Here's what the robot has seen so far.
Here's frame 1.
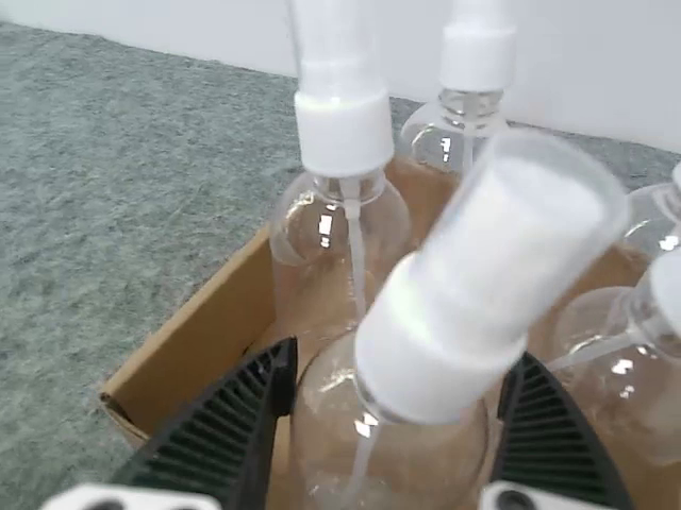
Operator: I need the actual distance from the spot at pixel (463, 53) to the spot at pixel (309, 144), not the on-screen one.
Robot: It's about 2.5 inches.
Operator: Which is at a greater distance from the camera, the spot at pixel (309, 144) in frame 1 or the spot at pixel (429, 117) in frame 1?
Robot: That's the spot at pixel (429, 117) in frame 1.
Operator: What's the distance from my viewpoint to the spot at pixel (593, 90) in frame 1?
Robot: About 13.4 inches from the camera.
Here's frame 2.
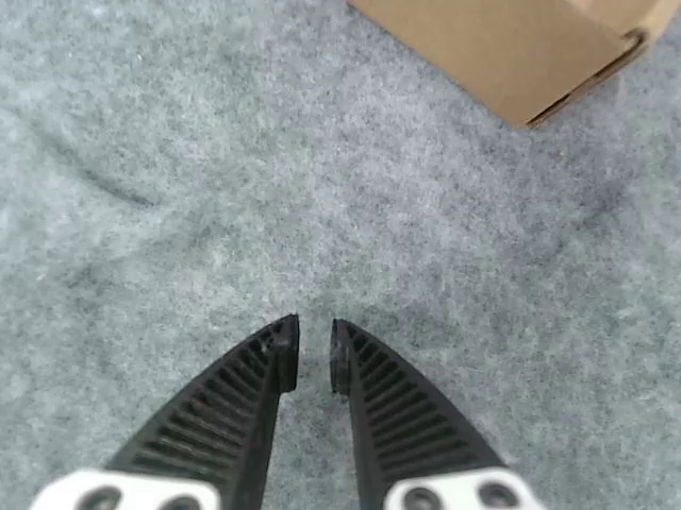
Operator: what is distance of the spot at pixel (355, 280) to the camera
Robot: Depth: 5.8 inches.
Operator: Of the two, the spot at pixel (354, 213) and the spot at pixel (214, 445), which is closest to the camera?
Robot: Should be the spot at pixel (214, 445).
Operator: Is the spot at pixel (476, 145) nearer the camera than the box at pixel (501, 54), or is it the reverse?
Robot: The box at pixel (501, 54) is nearer.
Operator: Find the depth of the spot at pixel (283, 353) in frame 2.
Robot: I'd estimate 4.5 inches.
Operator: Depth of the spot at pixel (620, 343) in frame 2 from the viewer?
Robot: Roughly 6.1 inches from the viewpoint.
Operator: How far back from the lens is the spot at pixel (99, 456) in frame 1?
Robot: About 7.0 inches.
